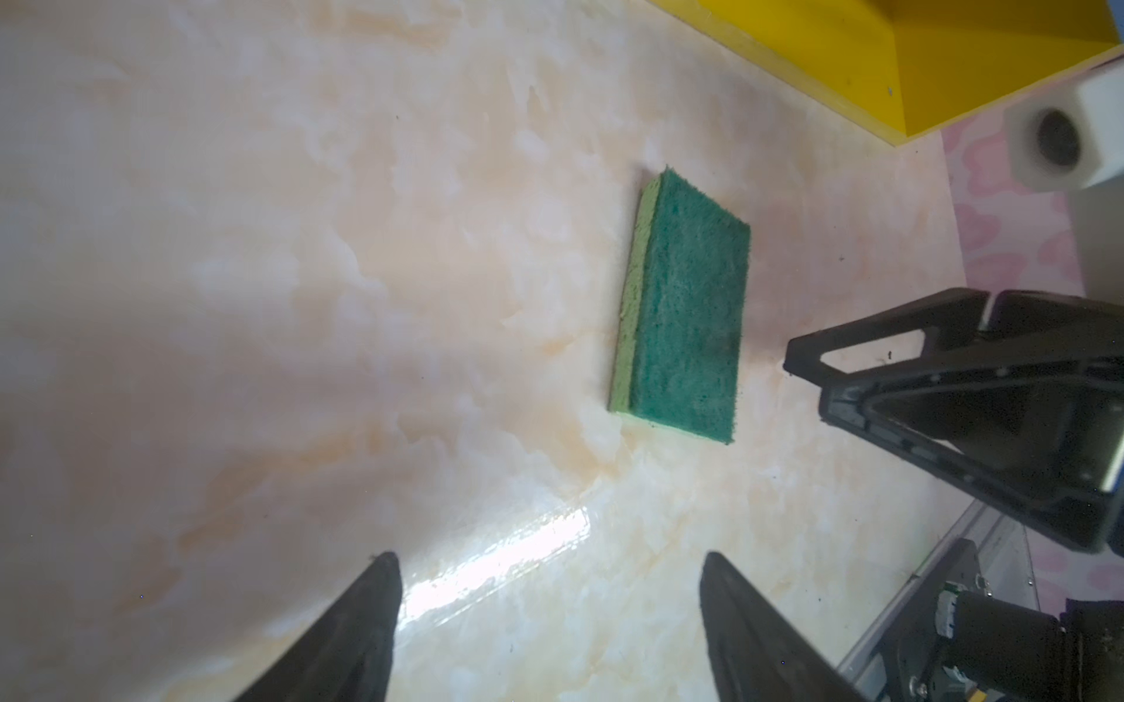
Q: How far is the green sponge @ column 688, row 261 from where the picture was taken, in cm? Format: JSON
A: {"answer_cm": 19.6}
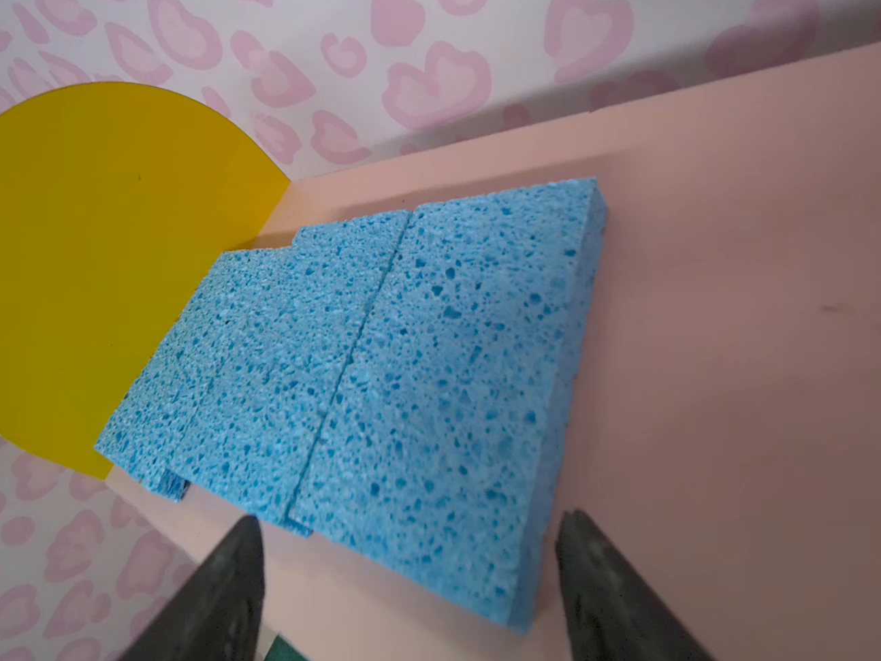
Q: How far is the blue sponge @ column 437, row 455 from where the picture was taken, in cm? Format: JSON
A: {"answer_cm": 12.7}
